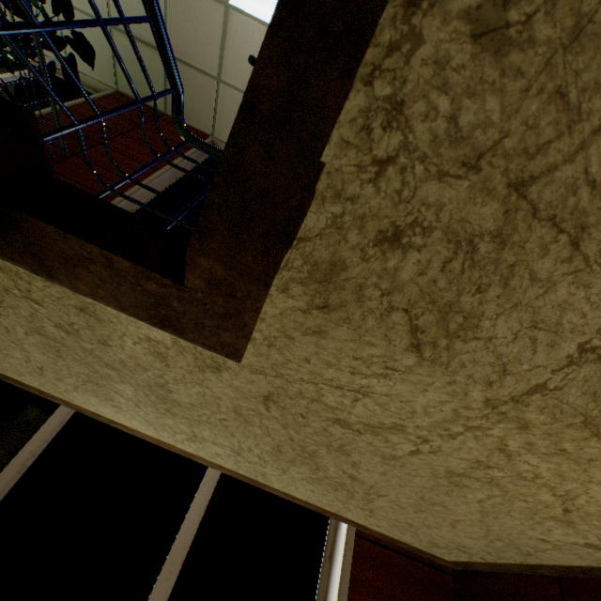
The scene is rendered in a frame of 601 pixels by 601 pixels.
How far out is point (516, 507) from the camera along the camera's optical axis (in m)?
1.41

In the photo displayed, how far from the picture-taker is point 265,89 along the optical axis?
729 mm

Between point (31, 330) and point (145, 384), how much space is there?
24.6 inches

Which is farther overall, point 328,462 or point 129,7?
point 129,7

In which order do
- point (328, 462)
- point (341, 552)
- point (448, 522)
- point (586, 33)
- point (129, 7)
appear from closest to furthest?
1. point (586, 33)
2. point (328, 462)
3. point (448, 522)
4. point (341, 552)
5. point (129, 7)

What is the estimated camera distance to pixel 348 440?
1412mm

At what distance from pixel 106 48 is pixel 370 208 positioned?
728cm

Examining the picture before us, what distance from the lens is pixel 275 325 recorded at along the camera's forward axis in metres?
0.96

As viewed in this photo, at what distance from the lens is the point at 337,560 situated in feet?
8.23

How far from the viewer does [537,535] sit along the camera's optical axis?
1.58 m

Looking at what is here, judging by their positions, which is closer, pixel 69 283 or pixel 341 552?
pixel 69 283

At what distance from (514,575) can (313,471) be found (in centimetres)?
181

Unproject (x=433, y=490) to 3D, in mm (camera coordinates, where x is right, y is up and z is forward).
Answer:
(686, -981, 1551)

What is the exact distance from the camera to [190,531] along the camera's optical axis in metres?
2.36

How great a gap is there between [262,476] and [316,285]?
2.05 m

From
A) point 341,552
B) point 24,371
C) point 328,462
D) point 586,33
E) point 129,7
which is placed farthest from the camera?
point 129,7

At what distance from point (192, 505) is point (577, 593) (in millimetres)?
2668

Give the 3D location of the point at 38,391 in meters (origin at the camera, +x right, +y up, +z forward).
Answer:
(-2.09, -0.72, 2.39)

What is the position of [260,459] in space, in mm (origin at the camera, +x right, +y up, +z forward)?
(-267, -1067, 2014)

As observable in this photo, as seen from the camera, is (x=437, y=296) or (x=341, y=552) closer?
(x=437, y=296)

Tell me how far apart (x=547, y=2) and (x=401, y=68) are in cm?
33

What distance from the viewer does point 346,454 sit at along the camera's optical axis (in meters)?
1.53

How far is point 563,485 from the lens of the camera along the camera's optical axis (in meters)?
1.15
